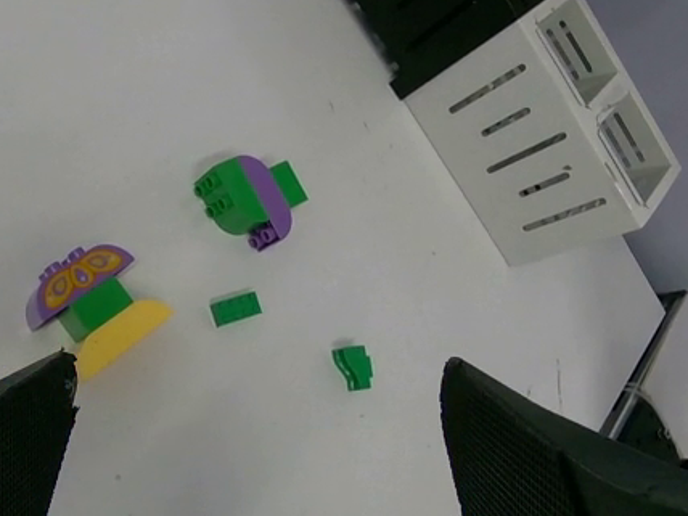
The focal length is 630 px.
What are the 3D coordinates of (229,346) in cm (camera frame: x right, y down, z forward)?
(-7.7, 5.9, 41.1)

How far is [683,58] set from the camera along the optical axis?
2.190 feet

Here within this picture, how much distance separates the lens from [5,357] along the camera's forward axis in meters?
0.325

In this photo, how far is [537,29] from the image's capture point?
1.625ft

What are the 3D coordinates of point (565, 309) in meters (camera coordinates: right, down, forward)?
(0.220, 0.052, 0.651)

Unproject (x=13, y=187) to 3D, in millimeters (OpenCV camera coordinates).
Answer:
(-194, -42, 353)

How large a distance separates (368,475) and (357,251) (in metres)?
0.170

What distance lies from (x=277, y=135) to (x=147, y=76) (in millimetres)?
106

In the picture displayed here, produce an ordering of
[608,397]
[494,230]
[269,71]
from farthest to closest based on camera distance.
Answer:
1. [608,397]
2. [494,230]
3. [269,71]

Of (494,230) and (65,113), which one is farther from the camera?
(494,230)

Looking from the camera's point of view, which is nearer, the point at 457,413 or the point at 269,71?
the point at 457,413

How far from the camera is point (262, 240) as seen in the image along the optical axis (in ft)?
1.416

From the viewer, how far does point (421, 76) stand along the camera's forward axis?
558mm

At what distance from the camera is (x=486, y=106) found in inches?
21.22

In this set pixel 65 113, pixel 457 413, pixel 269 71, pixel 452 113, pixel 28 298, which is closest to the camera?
pixel 457 413

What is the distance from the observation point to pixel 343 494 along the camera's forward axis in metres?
0.434

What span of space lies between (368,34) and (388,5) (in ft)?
0.147

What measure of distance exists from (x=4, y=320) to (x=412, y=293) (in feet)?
1.029

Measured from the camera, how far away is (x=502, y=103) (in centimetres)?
52.9

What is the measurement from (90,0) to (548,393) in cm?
50.5

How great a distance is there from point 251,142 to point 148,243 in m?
0.119

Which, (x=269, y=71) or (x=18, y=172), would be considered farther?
(x=269, y=71)

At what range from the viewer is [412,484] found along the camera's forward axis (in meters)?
0.474
